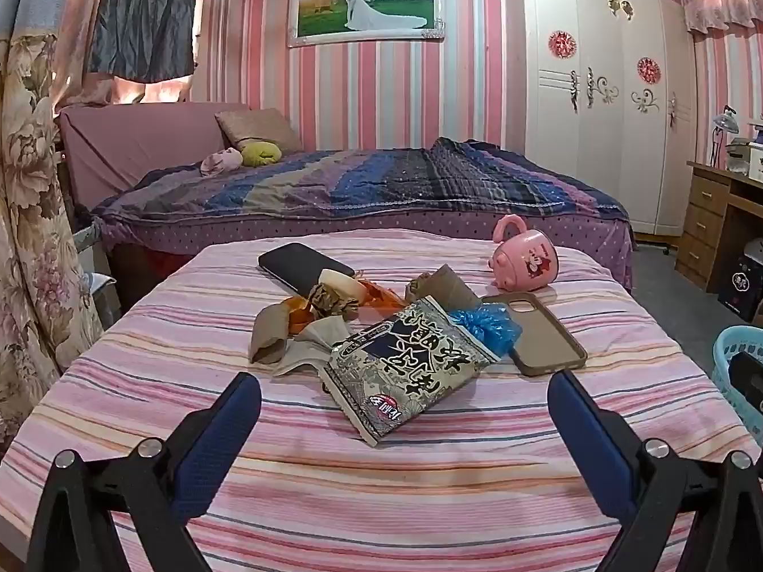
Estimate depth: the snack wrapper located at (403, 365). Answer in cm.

Roughly 26.4 cm from the viewpoint.

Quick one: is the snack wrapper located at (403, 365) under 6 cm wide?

no

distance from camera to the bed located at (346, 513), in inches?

Depth: 7.0 in.

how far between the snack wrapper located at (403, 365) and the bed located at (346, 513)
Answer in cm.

Straight line: 12.0 cm.

